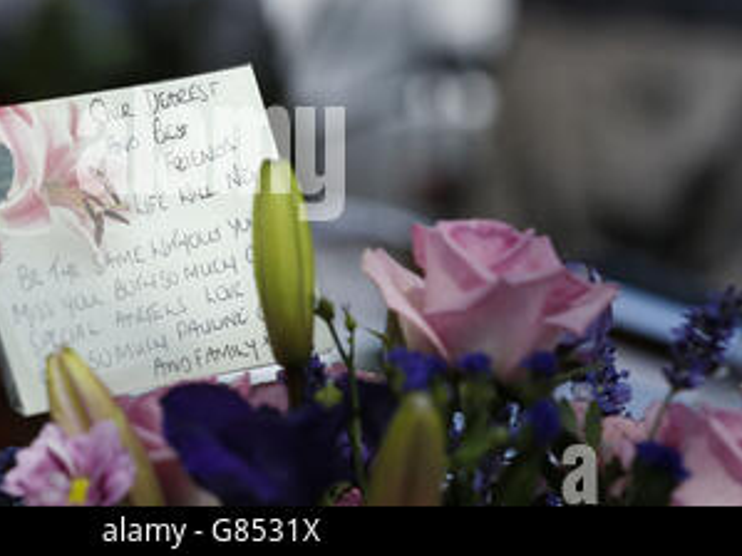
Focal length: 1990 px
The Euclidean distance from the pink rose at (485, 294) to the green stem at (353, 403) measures 4.8 centimeters.
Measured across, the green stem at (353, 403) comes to 0.3 centimeters.
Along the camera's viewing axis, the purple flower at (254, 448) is 51.6 centimeters out.
